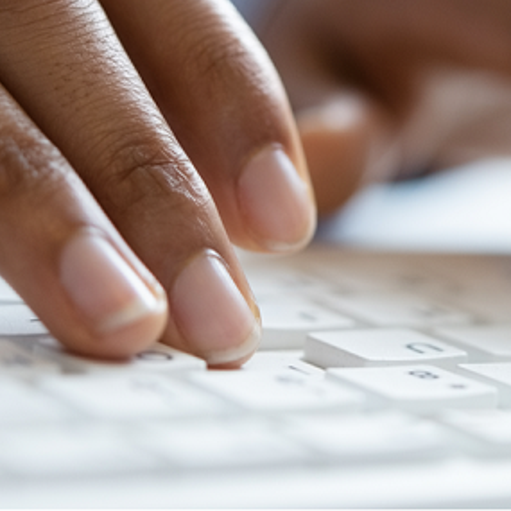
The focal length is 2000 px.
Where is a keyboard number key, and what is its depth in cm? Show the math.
Location: (420, 388)
Opposite edges: (329, 375), (497, 398)
Span in the image = √((497 - 329)² + (398 - 375)²) = 170 px
True span ≈ 1.7 cm
Depth = focal length × true span / span in the image = 2000 × 1.7 / 170 = 20.0 cm
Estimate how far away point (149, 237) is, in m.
0.22
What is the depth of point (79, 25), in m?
0.23
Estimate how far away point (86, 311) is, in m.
0.20
